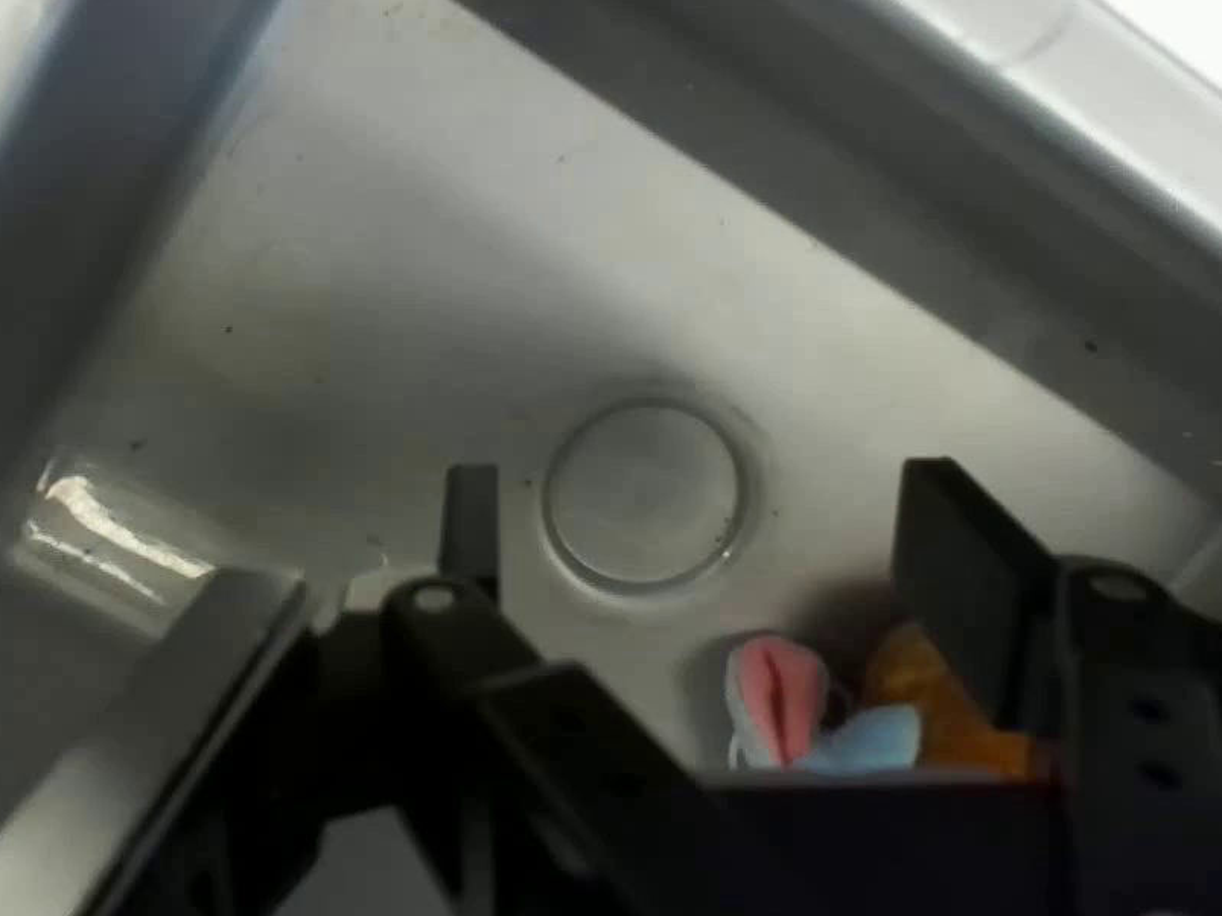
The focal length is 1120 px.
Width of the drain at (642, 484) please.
It's about 3.9 centimetres across.
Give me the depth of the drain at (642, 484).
Depth: 21.9 centimetres.
